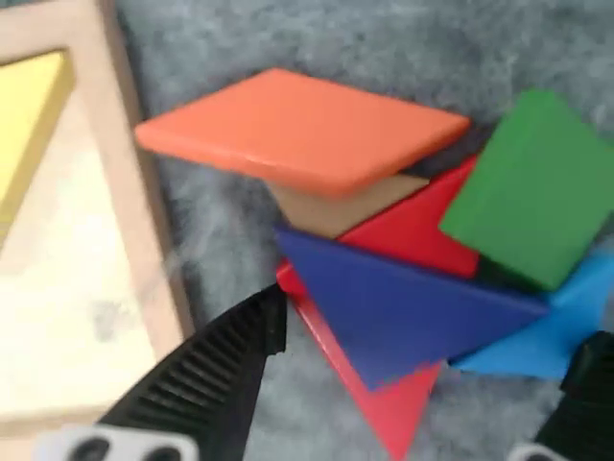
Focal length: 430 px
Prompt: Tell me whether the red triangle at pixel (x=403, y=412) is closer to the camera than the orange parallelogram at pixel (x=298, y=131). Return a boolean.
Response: False

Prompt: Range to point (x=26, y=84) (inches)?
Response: 4.1

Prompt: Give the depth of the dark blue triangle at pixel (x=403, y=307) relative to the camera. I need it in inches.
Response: 4.2

